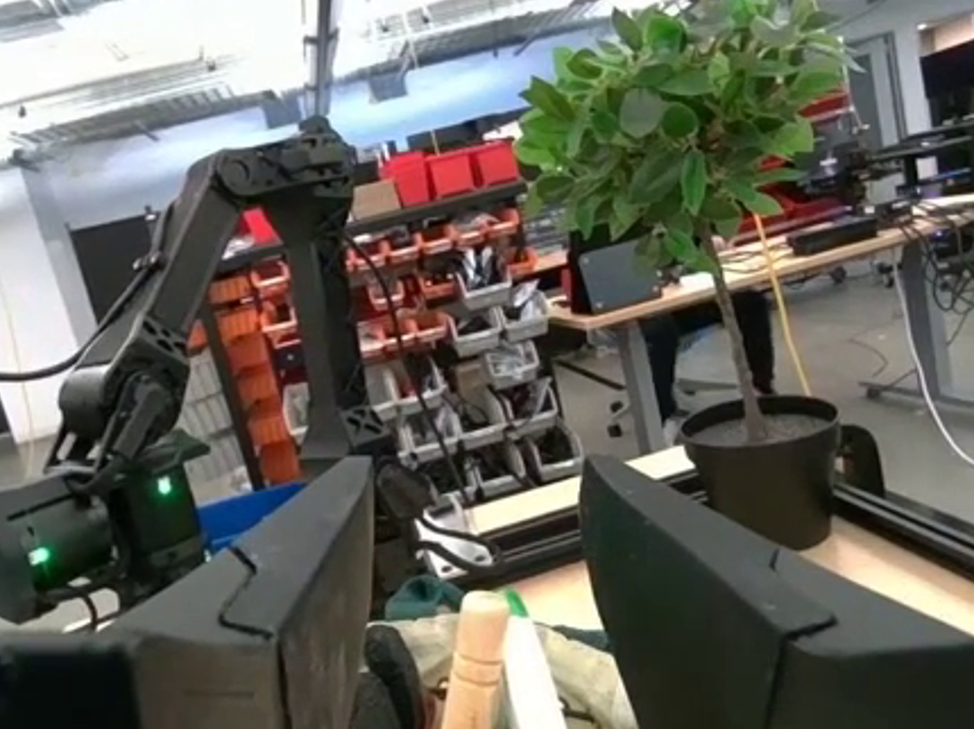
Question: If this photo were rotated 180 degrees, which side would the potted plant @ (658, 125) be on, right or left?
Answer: left

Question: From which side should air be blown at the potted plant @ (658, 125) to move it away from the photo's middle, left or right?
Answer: left

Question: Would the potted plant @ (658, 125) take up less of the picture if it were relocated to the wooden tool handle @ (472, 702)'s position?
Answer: no

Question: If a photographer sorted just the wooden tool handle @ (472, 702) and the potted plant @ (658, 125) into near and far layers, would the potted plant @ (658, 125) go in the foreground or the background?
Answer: the background

